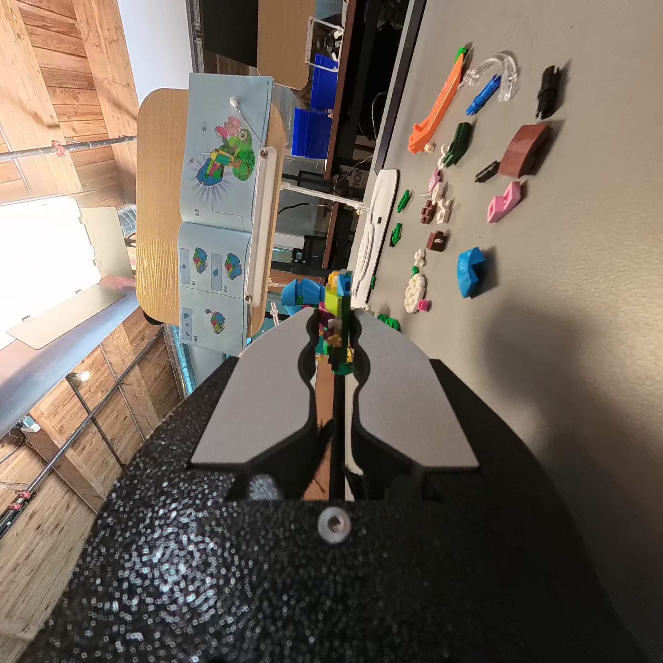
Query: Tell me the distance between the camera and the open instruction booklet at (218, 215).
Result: approximately 0.403m
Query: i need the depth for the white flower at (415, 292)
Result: approximately 0.196m
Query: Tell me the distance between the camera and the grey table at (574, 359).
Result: approximately 0.078m
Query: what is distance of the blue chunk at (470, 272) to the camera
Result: approximately 0.122m
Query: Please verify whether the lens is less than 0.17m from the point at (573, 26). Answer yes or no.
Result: yes
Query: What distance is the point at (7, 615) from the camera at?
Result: approximately 2.892m
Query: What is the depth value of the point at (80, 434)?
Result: approximately 3.531m
